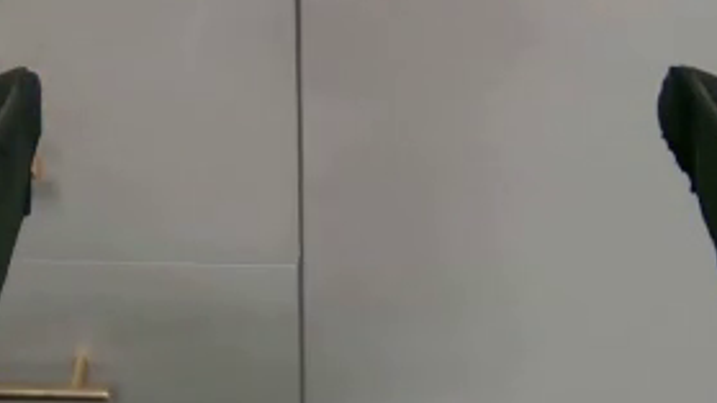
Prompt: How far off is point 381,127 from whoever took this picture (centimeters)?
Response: around 42.0 centimeters

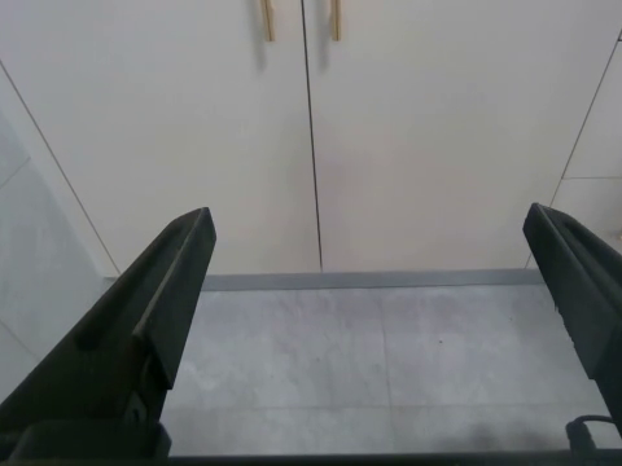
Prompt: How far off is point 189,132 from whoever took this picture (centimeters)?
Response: around 64.0 centimeters

